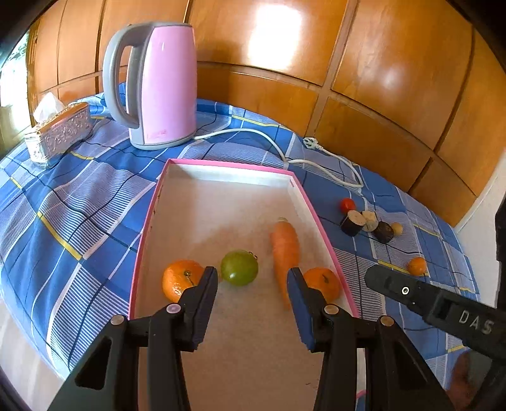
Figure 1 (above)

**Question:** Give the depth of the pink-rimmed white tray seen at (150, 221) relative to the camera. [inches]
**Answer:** About 6.8 inches

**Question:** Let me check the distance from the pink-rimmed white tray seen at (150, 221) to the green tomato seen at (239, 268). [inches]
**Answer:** About 3.9 inches

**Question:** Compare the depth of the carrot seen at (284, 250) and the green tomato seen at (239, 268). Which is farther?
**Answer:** The carrot

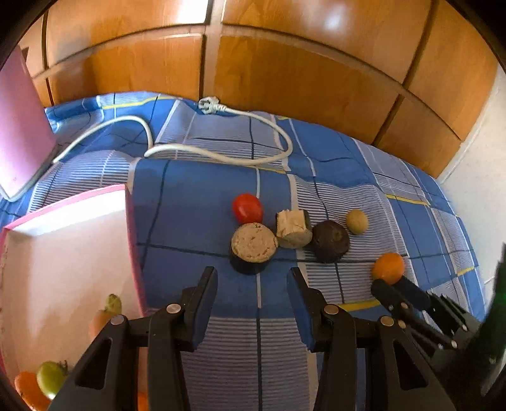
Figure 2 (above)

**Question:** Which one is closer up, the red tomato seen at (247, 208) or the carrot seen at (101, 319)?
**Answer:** The carrot

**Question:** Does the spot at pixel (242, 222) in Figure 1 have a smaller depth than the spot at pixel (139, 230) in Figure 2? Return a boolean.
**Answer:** False

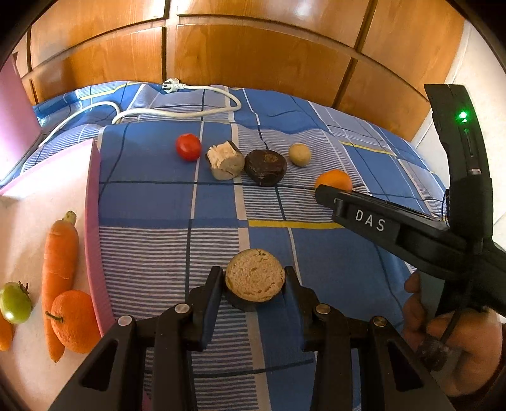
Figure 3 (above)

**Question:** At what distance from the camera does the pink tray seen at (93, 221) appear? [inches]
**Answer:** About 4.4 inches

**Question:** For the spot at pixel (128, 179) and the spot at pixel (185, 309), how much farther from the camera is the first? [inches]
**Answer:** About 3.3 inches

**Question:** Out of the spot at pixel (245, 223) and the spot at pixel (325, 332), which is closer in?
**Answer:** The spot at pixel (325, 332)

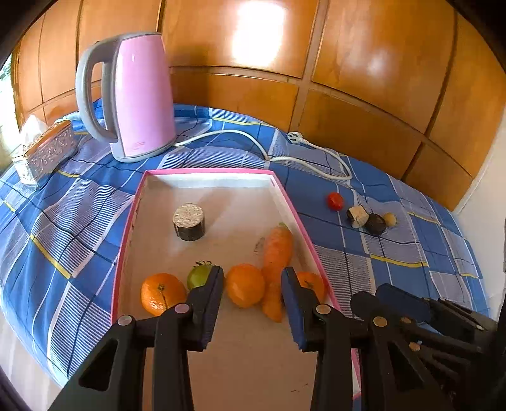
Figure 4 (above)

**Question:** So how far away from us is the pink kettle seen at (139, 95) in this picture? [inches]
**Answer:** About 8.8 inches

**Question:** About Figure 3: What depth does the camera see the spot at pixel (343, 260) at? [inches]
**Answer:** About 5.8 inches

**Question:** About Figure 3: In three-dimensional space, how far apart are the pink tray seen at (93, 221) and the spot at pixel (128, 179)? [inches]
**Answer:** About 2.4 inches

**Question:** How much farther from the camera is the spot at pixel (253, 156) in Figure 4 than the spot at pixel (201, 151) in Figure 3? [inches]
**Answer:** 4.8 inches

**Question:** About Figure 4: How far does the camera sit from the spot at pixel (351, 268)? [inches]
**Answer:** About 8.6 inches

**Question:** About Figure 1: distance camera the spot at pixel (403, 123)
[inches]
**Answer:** About 13.5 inches

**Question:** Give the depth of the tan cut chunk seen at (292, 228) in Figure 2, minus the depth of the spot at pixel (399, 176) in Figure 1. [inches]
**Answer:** -11.5 inches

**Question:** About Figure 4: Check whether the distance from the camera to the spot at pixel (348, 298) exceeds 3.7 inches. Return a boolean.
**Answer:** True

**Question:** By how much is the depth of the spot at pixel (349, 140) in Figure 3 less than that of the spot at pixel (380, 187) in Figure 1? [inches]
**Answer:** 4.6 inches

